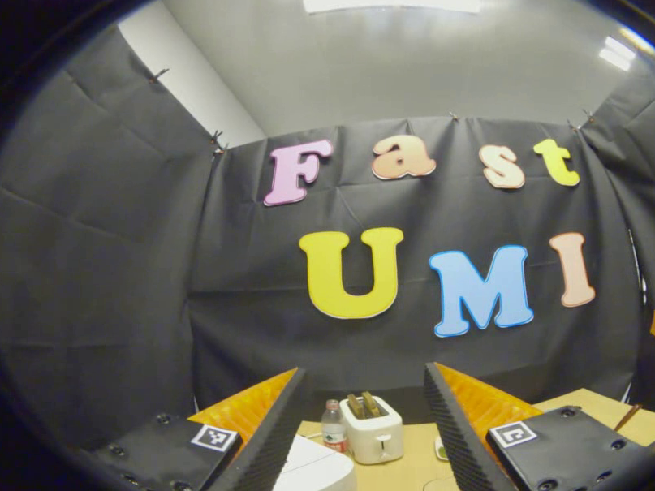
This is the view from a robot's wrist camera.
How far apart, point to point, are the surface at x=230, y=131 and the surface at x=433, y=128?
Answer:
~1.930 meters
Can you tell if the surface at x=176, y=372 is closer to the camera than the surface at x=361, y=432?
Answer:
no
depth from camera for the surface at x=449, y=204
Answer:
~0.854 meters
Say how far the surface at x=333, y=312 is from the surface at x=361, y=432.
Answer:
~0.442 meters
